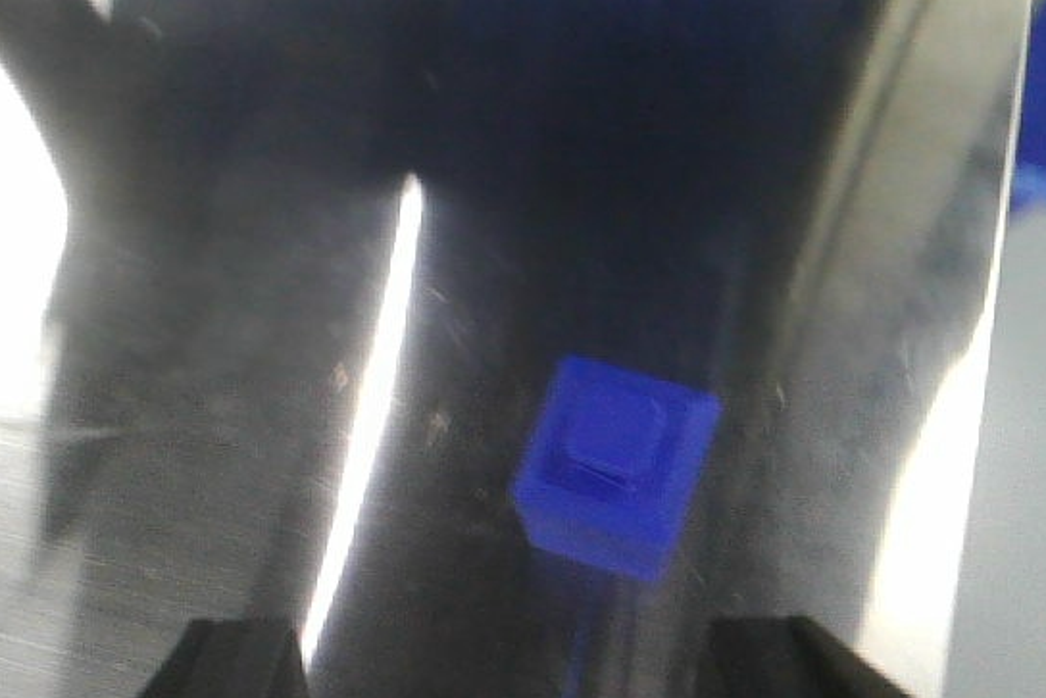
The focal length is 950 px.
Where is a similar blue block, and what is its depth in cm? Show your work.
Pixel: (620, 447)
Opposite edges: (531, 438), (691, 493)
Size in pixels = √((691 − 531)² + (493 − 438)²) = 169 px
Actual size ≈ 4.5 cm
Depth = focal length × actual size / size in pixels = 950 × 4.5 / 169 = 25.3 cm
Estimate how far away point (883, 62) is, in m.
0.371
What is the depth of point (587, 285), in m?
0.350
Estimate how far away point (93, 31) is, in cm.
41.2
